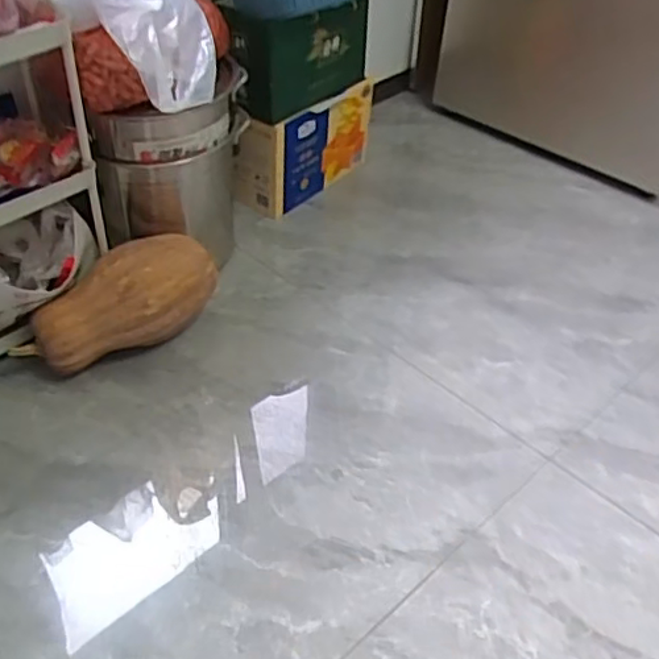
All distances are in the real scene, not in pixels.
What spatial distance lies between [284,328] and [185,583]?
51.1cm

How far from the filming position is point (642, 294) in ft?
4.840

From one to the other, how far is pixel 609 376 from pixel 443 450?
1.093 ft

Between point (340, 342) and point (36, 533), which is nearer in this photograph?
point (36, 533)

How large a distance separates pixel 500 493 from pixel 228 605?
1.423 ft

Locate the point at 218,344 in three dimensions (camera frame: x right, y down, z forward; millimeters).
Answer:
(-199, 27, 1298)

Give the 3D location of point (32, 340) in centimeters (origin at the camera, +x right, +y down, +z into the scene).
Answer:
(-49.1, 1.9, 117.0)

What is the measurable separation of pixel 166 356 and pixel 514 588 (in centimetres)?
65.5

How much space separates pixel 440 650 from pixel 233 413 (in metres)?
0.473

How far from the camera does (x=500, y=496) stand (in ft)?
3.699

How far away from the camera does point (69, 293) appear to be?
1.183m

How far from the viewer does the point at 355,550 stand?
3.423 feet

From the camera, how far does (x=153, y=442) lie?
3.794 ft

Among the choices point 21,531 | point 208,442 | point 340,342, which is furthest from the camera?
point 340,342

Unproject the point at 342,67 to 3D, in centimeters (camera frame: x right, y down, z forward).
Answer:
(2.2, -51.8, 146.7)

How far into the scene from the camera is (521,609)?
3.271 ft

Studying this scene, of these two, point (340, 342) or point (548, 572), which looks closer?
point (548, 572)

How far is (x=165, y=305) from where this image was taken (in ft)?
3.958

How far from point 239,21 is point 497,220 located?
0.688 metres

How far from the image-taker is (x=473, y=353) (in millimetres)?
1322

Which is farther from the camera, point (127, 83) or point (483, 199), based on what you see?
point (483, 199)

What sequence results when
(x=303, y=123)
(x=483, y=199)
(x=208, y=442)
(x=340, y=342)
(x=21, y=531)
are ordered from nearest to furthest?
(x=21, y=531)
(x=208, y=442)
(x=340, y=342)
(x=303, y=123)
(x=483, y=199)

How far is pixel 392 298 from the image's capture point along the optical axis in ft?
4.687
